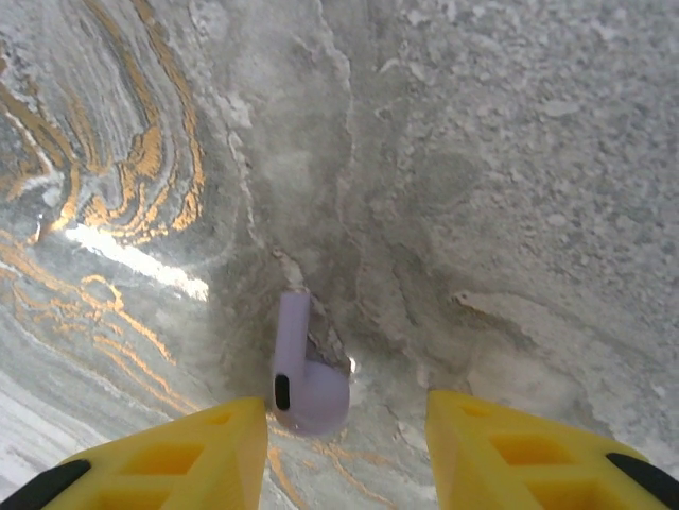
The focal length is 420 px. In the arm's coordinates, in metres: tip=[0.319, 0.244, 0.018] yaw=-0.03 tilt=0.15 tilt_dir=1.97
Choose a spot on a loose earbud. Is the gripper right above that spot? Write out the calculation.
Loose earbud: pixel (301, 377)
Where the gripper would land: (345, 412)
Offset right in the picture ≈ -0.009 m
Offset up in the picture ≈ 0.010 m
Picture right, in the arm's axes = (cos(yaw), sin(yaw)) = (cos(-0.03), sin(-0.03)) = (1.000, -0.030)
Picture up, in the arm's axes = (-sin(yaw), cos(yaw)) = (0.030, 1.000)
Move = offset right × picture right + offset up × picture up = -0.009 × (1.000, -0.030) + 0.010 × (0.030, 1.000) = (-0.009, 0.010) m
Target = tip + move = (0.319, 0.244) + (-0.009, 0.010) = (0.310, 0.254) m
Length of the move = √((-0.009)² + 0.010²) = 0.013 m
Lined up (within 0.02 m)? 0.013 < 0.02, so yes
